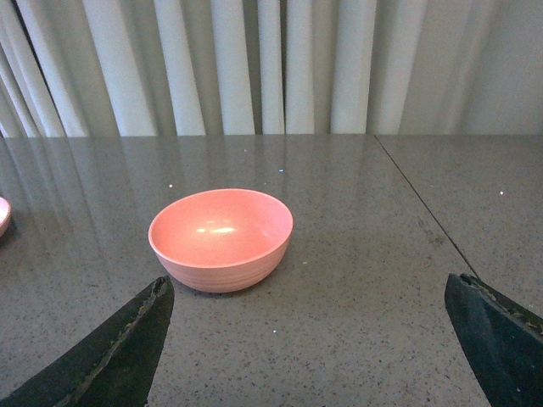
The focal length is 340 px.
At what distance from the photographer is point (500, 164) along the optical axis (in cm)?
56.2

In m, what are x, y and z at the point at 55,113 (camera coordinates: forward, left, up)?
(0.718, 0.464, 0.203)

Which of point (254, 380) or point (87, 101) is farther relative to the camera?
point (87, 101)

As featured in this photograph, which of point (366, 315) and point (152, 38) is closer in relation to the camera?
point (366, 315)

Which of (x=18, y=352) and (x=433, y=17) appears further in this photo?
(x=433, y=17)

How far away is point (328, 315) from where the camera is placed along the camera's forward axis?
0.29 m

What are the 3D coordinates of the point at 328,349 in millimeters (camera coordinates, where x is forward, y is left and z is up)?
(264, -45, -112)

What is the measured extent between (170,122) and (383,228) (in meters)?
0.54

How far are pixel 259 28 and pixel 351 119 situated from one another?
0.833ft

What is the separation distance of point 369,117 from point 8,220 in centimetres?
65.9

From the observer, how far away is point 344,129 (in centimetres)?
71.9

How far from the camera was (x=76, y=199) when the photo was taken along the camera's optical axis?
0.49 m

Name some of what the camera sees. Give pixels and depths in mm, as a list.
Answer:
- bowl [221, 238]: 390 mm

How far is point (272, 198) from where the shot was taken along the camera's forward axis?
364 millimetres

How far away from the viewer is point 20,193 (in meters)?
0.52

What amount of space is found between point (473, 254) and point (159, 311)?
36.7 cm

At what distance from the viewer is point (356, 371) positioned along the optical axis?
0.25 m

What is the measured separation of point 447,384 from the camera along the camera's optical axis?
237 millimetres
